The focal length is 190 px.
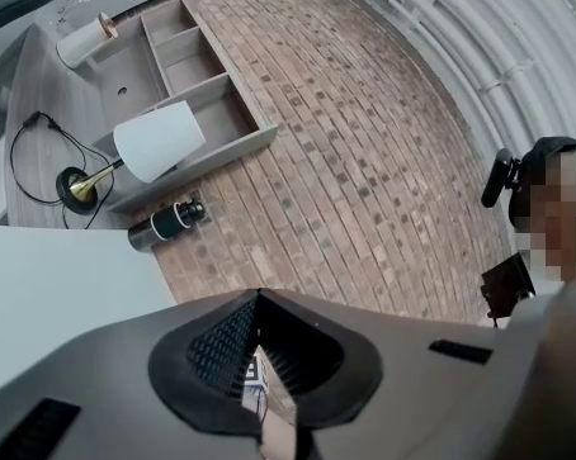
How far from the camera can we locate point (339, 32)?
728 millimetres

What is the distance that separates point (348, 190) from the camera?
2.350 ft

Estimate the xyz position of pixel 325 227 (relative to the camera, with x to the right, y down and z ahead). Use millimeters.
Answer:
(136, -8, 700)

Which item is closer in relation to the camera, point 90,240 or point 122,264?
point 90,240

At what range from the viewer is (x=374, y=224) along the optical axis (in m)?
0.737

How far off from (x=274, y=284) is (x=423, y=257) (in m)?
0.651

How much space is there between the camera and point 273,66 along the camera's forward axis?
2.174ft

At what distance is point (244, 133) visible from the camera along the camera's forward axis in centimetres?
61.0

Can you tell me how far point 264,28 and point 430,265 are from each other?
55.37 inches

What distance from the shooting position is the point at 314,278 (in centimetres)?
69.4

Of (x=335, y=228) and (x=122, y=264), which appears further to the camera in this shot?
(x=335, y=228)

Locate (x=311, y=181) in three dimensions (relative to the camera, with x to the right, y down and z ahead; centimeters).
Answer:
(8.9, -17.5, 69.0)

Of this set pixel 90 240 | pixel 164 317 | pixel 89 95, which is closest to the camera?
pixel 164 317

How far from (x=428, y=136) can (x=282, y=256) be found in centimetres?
92.5

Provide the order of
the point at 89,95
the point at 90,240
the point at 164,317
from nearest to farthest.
the point at 164,317 < the point at 90,240 < the point at 89,95

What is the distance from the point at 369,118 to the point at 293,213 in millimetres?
554

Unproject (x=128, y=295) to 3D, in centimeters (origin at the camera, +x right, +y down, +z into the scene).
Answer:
(-39.9, 18.8, 39.1)

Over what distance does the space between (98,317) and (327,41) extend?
1390 mm

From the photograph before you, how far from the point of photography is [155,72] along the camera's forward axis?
0.538 metres

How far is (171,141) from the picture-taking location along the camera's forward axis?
0.330 m

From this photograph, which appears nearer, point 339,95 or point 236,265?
point 236,265

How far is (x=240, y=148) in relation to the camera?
55.4 cm

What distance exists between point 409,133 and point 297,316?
102.5cm
